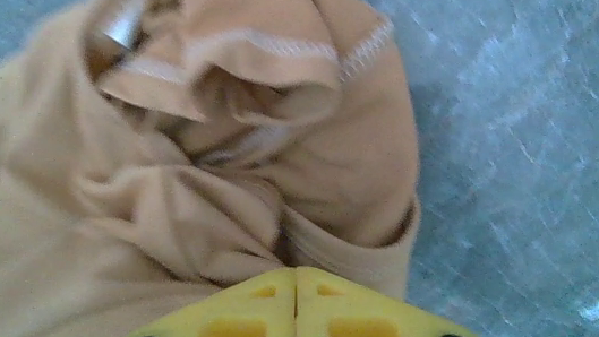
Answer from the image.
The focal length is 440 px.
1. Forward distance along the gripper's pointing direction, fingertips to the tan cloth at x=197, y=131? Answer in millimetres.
82 mm.
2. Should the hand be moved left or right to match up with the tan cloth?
Left.
